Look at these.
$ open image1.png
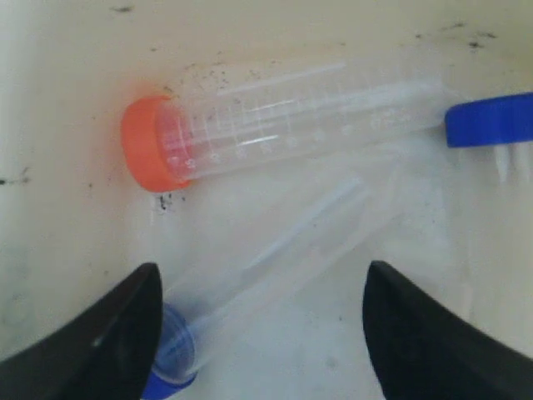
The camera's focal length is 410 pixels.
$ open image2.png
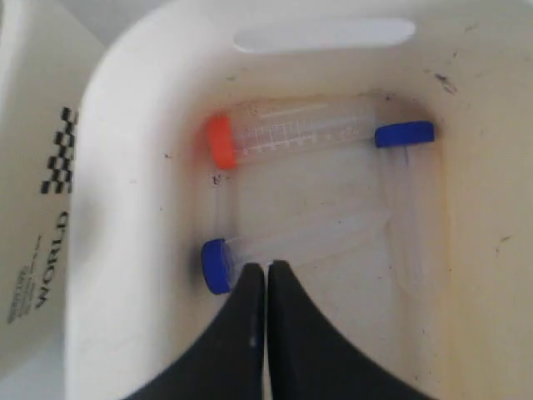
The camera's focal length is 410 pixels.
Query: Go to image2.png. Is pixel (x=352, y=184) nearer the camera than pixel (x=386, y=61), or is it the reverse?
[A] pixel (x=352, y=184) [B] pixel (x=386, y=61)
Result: B
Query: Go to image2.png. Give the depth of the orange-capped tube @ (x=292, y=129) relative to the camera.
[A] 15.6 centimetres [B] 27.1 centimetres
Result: B
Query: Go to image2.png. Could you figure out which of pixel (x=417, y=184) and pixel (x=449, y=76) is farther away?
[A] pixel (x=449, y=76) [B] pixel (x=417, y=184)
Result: B
